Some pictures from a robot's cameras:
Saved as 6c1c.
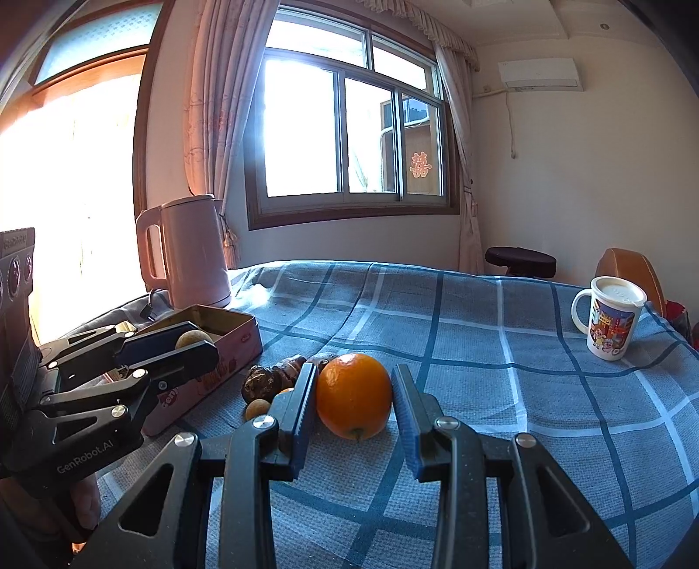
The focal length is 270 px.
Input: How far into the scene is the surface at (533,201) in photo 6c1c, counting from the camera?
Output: 1.84 meters
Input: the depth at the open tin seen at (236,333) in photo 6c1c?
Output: 0.29 meters
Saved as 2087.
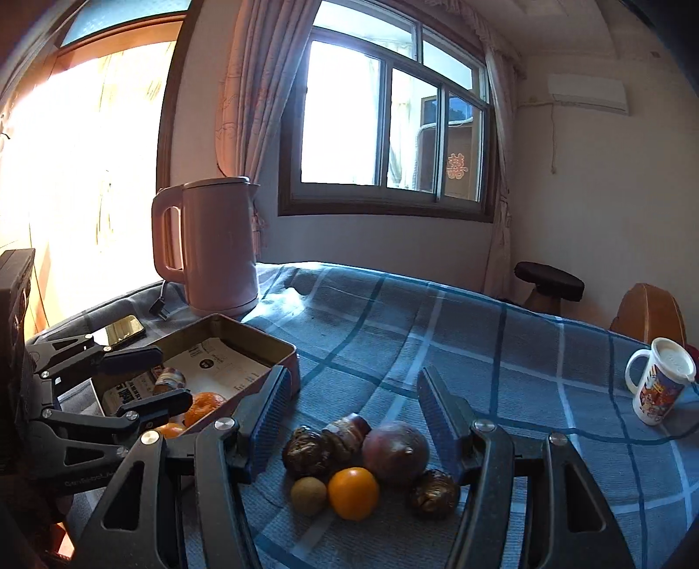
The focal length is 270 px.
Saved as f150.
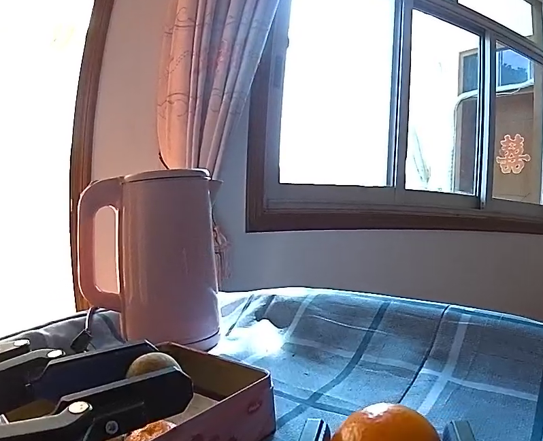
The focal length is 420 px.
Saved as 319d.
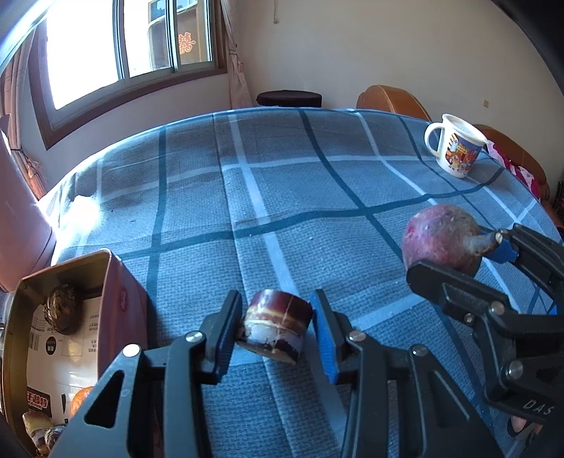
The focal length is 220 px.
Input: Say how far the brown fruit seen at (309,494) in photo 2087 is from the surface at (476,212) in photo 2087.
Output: 2.27 meters
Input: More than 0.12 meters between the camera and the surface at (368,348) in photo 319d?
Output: no
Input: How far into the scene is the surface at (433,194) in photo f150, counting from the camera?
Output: 1.65 meters
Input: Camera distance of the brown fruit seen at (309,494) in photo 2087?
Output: 0.14 meters
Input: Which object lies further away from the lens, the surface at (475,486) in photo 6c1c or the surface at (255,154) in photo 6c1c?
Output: the surface at (255,154) in photo 6c1c
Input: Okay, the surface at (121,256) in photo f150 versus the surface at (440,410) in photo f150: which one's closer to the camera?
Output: the surface at (440,410) in photo f150
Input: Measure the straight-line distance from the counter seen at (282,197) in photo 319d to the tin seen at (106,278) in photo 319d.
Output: 0.17 meters
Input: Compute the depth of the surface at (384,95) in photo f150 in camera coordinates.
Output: 1.58 meters
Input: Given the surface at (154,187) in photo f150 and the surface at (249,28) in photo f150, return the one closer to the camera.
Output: the surface at (154,187) in photo f150
